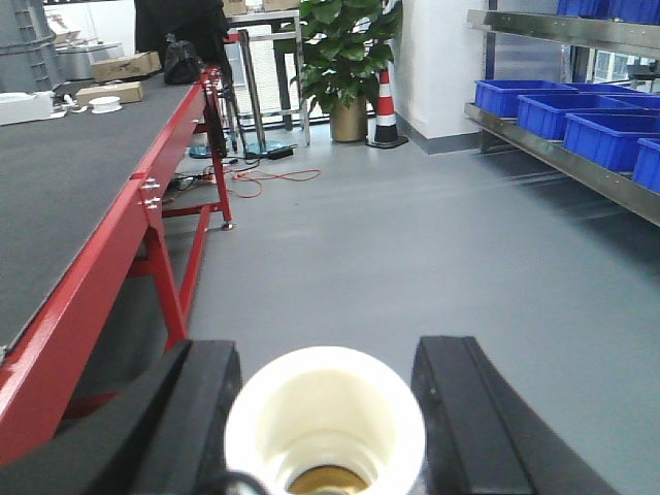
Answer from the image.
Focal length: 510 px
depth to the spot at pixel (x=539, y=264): 2.08 metres
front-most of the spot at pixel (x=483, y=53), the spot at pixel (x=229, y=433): the spot at pixel (x=229, y=433)
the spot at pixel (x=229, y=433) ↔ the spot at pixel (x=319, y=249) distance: 2.26 metres
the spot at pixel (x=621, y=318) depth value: 1.75 metres
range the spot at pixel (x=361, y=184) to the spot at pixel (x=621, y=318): 1.60 metres
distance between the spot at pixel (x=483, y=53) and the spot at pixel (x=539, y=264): 1.59 metres
